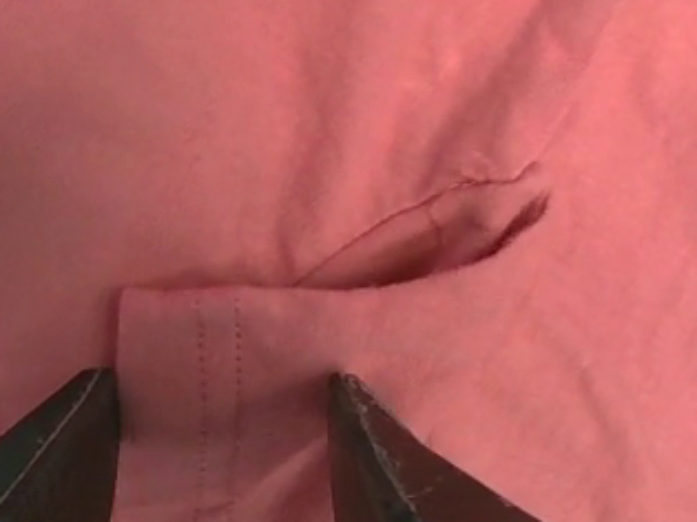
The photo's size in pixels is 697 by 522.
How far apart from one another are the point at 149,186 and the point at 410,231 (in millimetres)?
49

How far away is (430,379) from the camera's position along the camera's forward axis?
17.2 cm

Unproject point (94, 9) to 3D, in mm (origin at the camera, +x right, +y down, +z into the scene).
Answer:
(-38, -38, 126)

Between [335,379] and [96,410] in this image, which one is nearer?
[96,410]

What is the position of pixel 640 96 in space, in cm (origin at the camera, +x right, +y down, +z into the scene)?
(5.7, -3.2, 17.4)

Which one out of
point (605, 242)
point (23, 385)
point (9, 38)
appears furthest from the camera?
point (605, 242)

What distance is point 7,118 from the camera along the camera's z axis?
0.407 feet

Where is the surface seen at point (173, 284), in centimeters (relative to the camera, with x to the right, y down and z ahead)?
(-3.0, 0.4, 14.5)

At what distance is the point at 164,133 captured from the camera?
5.33 inches

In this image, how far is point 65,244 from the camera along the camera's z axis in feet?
0.443

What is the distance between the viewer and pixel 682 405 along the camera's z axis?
20.8 cm

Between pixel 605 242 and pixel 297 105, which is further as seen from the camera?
pixel 605 242

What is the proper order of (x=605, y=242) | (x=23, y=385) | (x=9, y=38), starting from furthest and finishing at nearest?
(x=605, y=242) → (x=23, y=385) → (x=9, y=38)

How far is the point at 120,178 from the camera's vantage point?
135 millimetres

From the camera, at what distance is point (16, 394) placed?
0.470ft

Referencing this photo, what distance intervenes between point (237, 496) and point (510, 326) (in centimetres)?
6.4

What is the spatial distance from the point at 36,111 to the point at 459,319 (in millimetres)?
87

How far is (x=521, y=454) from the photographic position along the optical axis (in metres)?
0.194

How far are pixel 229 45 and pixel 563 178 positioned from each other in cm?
7.3

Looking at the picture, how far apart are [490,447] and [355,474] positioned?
89 millimetres

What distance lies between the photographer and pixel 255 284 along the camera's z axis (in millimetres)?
150

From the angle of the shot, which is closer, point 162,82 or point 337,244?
point 162,82

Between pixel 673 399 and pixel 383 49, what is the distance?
0.113 metres
